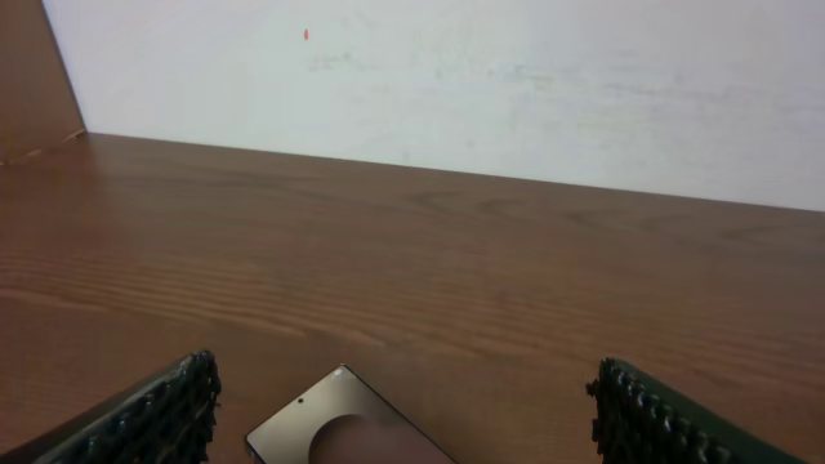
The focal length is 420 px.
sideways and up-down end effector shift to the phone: Left 1.8 inches / down 5.6 inches
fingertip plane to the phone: 4.0 inches
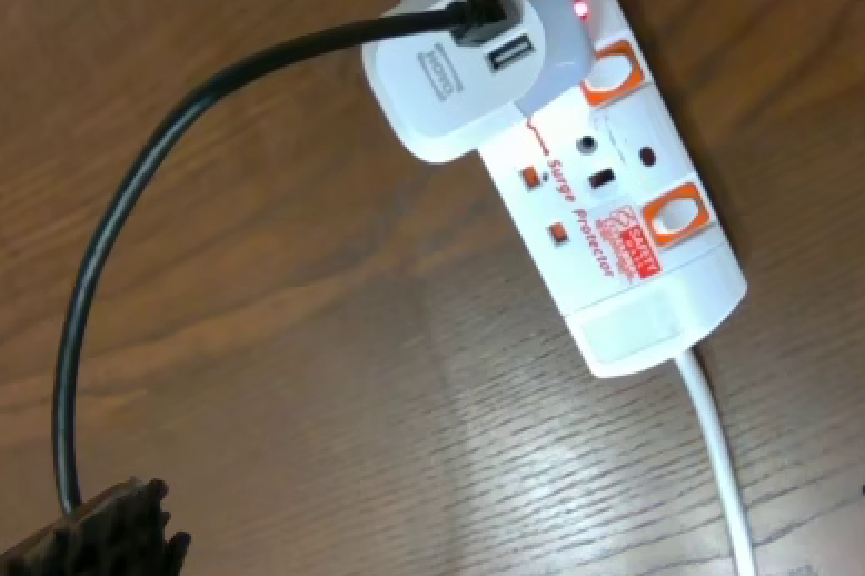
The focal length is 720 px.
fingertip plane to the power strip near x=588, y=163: 6.6 inches
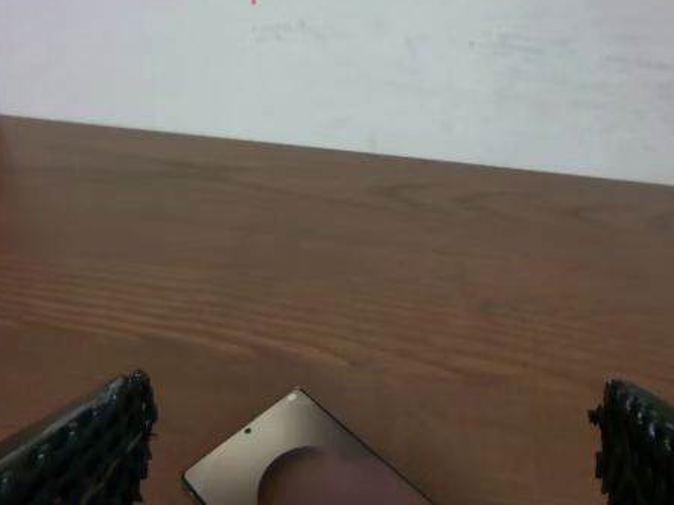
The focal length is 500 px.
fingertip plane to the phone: 4.0 inches
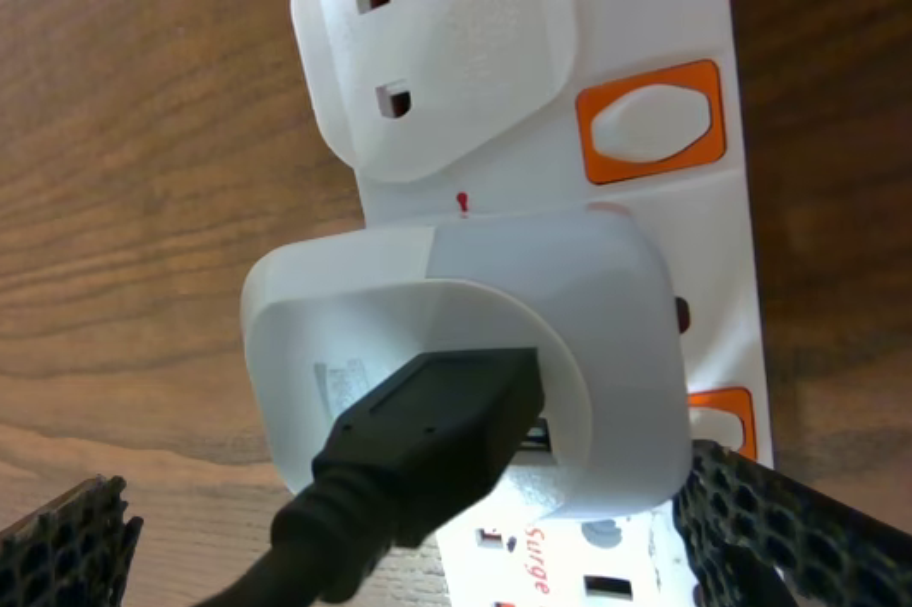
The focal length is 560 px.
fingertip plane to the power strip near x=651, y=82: 0.8 inches
